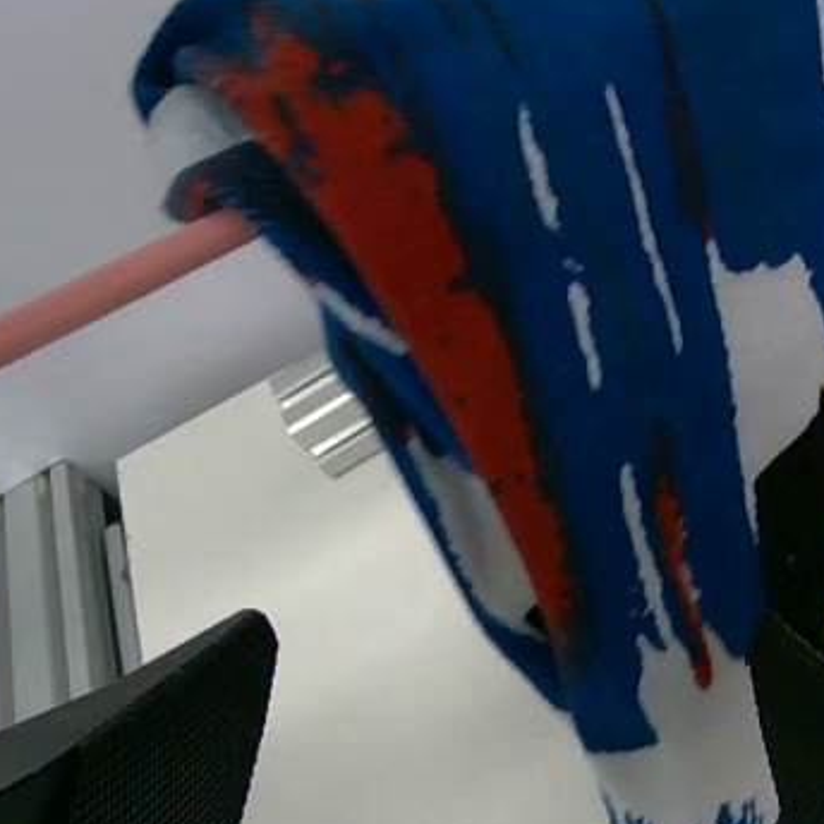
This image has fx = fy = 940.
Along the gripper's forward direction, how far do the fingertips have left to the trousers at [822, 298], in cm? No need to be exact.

4 centimetres.

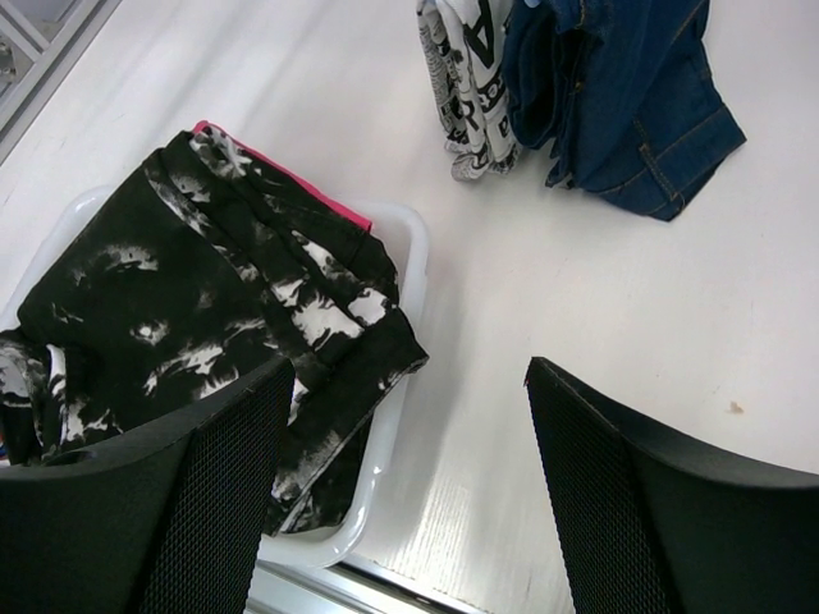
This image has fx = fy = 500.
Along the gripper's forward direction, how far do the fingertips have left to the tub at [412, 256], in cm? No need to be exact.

18 centimetres.

